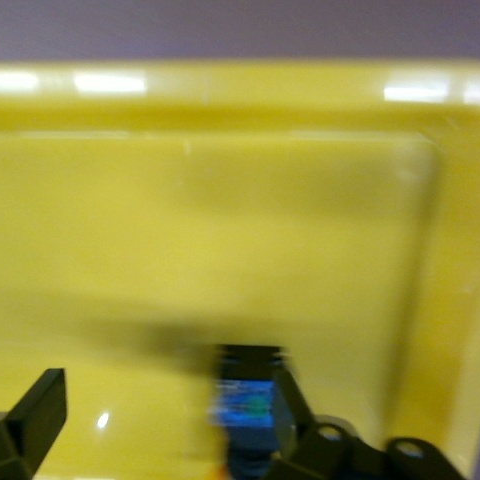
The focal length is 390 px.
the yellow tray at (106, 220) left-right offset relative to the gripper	left by 3.2 cm
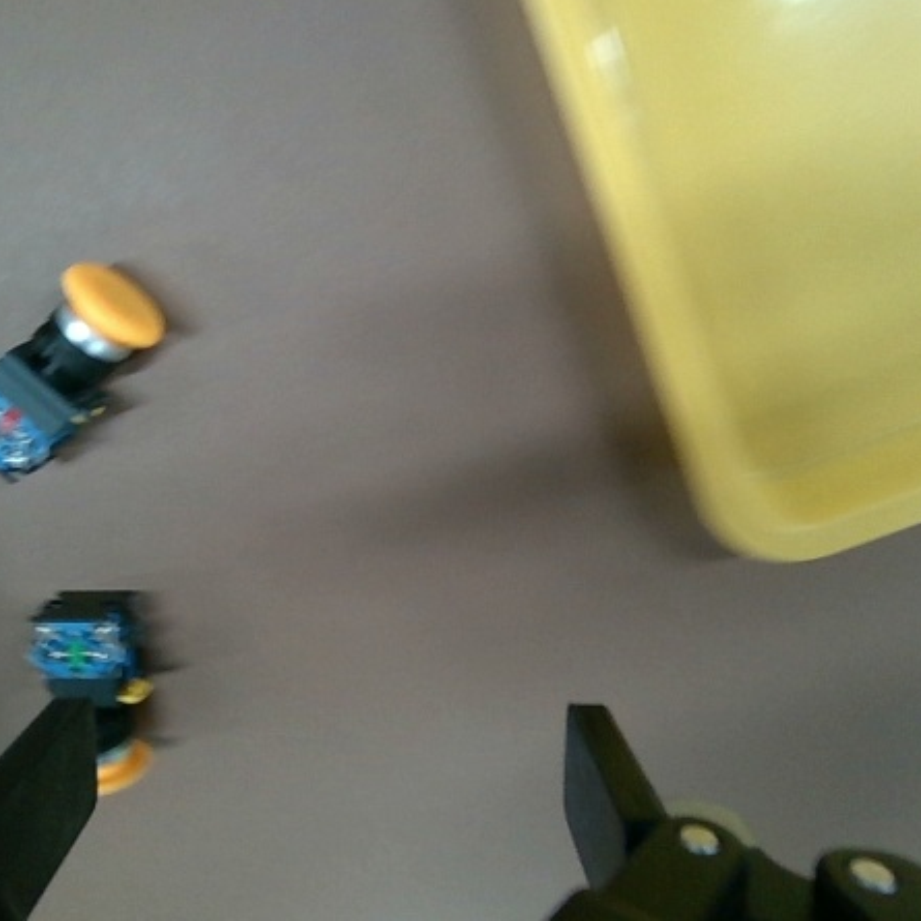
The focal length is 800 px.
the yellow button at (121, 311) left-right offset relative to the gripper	left by 8.4 cm
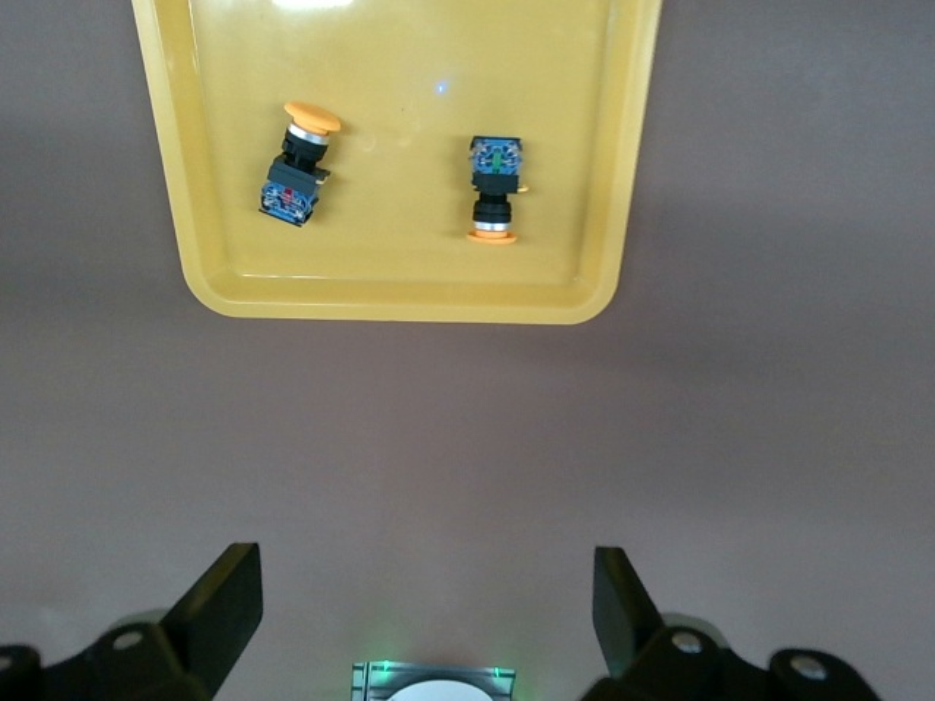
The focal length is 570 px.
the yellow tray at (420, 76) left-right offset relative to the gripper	left by 2.3 cm
